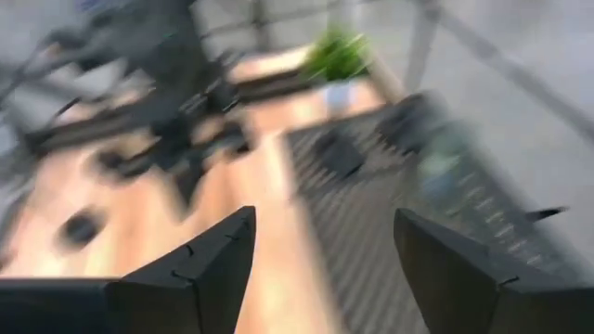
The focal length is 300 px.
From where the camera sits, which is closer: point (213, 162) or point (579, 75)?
point (213, 162)

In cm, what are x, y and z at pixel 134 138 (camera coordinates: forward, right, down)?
(62.3, -33.9, -6.1)

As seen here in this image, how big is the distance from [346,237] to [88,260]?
0.393 m

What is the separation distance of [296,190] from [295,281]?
149mm

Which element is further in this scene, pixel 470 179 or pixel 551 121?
pixel 551 121

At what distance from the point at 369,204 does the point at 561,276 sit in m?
0.247

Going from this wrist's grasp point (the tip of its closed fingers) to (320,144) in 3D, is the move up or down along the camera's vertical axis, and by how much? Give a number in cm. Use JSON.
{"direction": "up", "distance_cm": 6.2}

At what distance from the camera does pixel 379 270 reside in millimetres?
405

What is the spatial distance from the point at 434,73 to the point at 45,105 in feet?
6.664

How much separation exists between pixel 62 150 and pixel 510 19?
9.686ft

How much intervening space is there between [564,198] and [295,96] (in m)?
1.419

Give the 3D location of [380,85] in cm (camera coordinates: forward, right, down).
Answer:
(63.5, 17.4, -17.3)

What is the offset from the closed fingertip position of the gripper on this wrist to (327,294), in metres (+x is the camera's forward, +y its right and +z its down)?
(0.282, 0.028, 0.146)

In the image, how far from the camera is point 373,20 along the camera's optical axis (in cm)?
248.0

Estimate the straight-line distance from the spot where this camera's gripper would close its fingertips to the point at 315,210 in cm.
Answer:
36.8

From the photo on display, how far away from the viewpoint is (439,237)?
7.8 cm

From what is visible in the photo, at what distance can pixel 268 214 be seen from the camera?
18.80 inches

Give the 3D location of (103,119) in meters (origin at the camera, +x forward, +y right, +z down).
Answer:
(0.643, -0.416, -0.105)

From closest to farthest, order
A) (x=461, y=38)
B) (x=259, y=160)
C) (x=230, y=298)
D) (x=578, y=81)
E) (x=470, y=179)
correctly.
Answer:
(x=230, y=298)
(x=470, y=179)
(x=259, y=160)
(x=578, y=81)
(x=461, y=38)

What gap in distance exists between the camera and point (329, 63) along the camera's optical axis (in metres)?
0.531

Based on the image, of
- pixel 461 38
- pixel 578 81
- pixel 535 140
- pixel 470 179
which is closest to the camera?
pixel 470 179

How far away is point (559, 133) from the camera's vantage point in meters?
1.577

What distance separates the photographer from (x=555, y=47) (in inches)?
80.07

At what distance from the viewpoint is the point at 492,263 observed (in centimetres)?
6.4

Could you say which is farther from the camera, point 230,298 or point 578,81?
point 578,81

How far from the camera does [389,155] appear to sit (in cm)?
52.4

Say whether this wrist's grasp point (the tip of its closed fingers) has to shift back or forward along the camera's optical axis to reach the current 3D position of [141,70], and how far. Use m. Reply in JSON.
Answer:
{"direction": "forward", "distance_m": 0.194}
